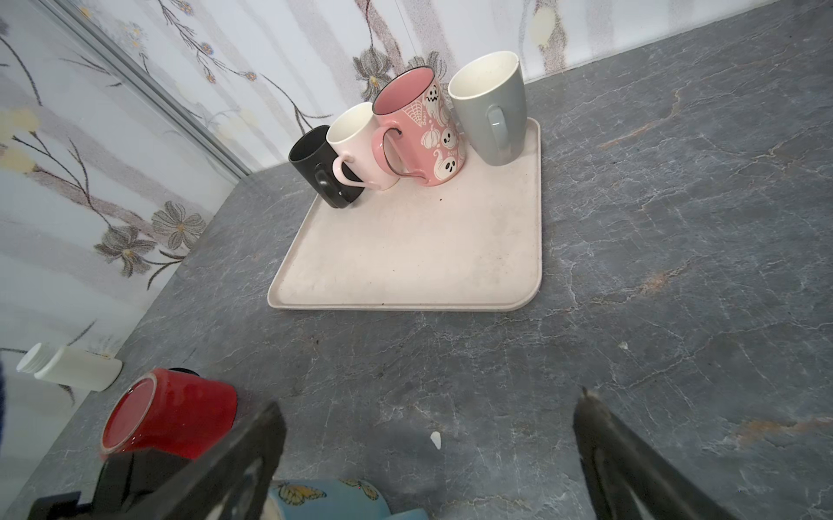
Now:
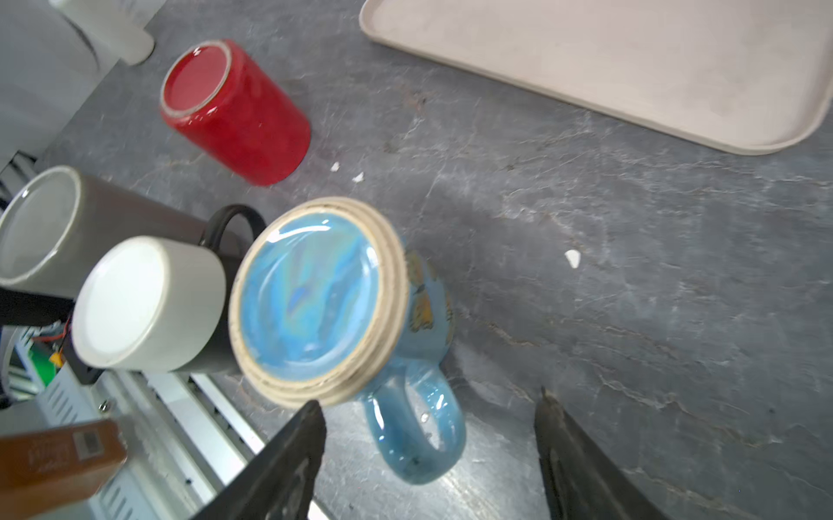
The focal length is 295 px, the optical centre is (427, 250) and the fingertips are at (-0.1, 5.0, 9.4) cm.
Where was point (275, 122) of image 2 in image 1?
[199, 414]
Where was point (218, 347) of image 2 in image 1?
out of view
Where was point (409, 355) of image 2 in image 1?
out of view
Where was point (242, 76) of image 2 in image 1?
[166, 392]
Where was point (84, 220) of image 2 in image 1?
out of view
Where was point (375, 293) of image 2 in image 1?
out of view
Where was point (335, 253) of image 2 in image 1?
out of view
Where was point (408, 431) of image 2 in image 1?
out of view
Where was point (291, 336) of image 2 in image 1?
out of view
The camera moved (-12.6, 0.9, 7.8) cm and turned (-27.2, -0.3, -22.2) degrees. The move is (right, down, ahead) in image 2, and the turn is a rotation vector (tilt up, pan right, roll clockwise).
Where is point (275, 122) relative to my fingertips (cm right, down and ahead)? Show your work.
Match in image 1: (199, 414)
Lens distortion: small
Corrected for the turn = (199, 414) rotated by (27.2, 0.3, 22.2) degrees = (201, 175)
Parallax in x = 201 - 275 = -74 px
Pixels from centre = 201 - 427 = -226 px
Depth = (focal length * move right - pixels from centre * move ahead) / parallax = (295 * (-12.6) - (-226) * 7.8) / (-74) = (-3717 - (-1762.8)) / (-74) = -1954.2 / (-74) = 26.4 cm
Right of the camera ≈ -13.6 cm
Down from the camera ≈ -10.8 cm
Offset = (right, down, depth) - fingertips = (-13.6, -10.8, 26.4) - (-0.1, 5.0, 9.4) = (-13.5, -15.8, 17.0) cm
Would the fingertips close on that exact spot? no
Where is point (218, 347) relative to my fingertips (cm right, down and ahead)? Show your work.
Match in image 1: out of view, so can't triangulate
Depth by eye ≈ 18.6 cm
Right of the camera ≈ -13.3 cm
Down from the camera ≈ 5.8 cm
Offset = (right, down, depth) - fingertips = (-13.3, 5.8, 18.6) - (-0.1, 5.0, 9.4) = (-13.2, 0.8, 9.2) cm
Would the fingertips close on that exact spot? no
